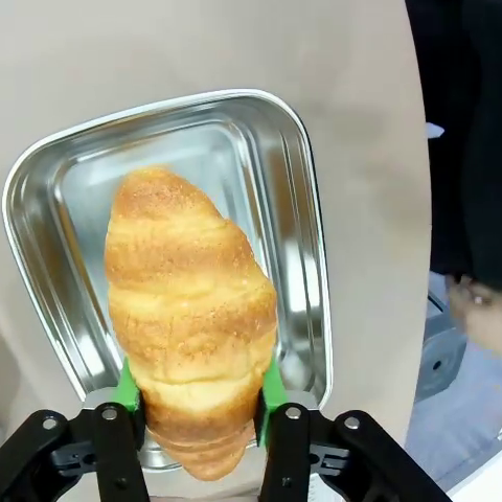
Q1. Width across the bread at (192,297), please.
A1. Approx. 51 mm.

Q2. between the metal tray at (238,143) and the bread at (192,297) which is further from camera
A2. The metal tray.

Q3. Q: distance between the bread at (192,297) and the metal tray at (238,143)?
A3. Approx. 114 mm.

